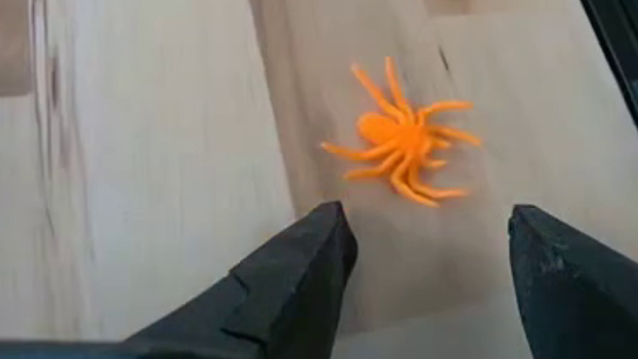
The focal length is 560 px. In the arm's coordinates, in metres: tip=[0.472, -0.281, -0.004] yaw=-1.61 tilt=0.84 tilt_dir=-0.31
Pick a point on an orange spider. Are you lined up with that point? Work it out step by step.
Orange spider: at (403, 141)
Spot straight below the gripper: (418, 243)
Offset right in the picture: about -0.004 m
Offset up in the picture: about 0.022 m
Picture right, in the arm's axes = (cos(yaw), sin(yaw)) = (cos(-1.61), sin(-1.61)) = (-0.039, -0.999)
Picture up, in the arm's axes = (-sin(yaw), cos(yaw)) = (0.999, -0.039)
Move = offset right * picture right + offset up * picture up = -0.004 * (-0.039, -0.999) + 0.022 * (0.999, -0.039) = (0.022, 0.003) m
New position = tip + move = (0.472, -0.281) + (0.022, 0.003) = (0.494, -0.278) m
Distance to move = sqrt(0.022^2 + 0.003^2) = 0.022 m
Lined up (within 0.02 m)? 0.022 >= 0.02, so no
